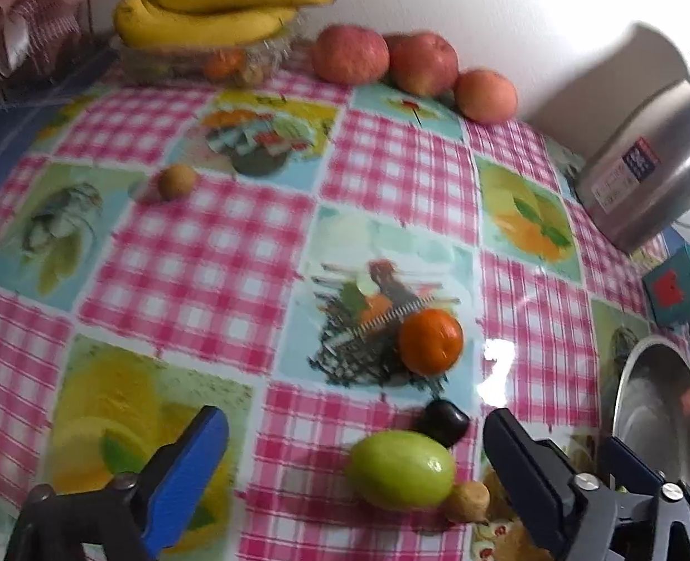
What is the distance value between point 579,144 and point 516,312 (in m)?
0.348

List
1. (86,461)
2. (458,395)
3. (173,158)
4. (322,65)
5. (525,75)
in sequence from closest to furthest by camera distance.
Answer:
(86,461), (458,395), (173,158), (322,65), (525,75)

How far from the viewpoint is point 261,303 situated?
18.8cm

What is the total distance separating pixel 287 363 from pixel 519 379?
0.151 meters

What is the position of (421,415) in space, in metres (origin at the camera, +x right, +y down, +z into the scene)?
(0.040, 0.069, 0.165)

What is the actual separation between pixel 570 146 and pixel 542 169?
0.438 feet

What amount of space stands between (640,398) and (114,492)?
377 mm

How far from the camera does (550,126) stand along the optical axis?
1.242 feet

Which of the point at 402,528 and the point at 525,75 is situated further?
the point at 525,75

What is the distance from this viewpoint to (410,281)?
217mm

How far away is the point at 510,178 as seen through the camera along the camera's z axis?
29.9 centimetres

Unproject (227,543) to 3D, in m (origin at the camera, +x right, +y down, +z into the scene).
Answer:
(-0.059, 0.126, 0.123)

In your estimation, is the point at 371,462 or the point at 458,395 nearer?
the point at 371,462

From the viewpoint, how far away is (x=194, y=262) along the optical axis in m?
0.191

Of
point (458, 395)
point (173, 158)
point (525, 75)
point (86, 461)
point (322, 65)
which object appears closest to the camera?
point (86, 461)

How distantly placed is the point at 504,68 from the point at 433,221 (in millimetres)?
272

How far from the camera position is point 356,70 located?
292 mm

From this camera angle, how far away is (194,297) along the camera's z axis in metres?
0.181

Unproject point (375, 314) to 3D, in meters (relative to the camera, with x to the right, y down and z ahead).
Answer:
(0.018, 0.020, 0.201)

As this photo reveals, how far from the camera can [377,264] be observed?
217mm

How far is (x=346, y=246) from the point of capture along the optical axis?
21.8cm

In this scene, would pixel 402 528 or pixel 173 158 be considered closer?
pixel 402 528

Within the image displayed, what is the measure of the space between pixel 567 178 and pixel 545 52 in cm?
16.6
